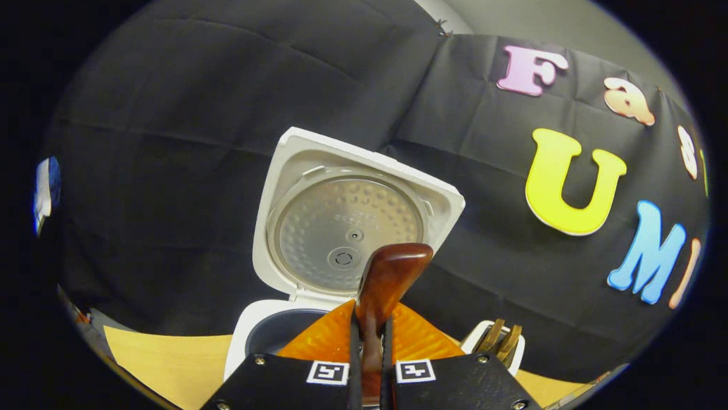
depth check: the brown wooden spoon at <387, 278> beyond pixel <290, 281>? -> No
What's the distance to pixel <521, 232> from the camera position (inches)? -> About 21.1 inches
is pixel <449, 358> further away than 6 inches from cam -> No
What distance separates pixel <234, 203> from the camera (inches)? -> About 28.4 inches
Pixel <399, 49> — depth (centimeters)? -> About 72.4 centimeters
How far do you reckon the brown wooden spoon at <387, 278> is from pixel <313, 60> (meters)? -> About 0.817 meters
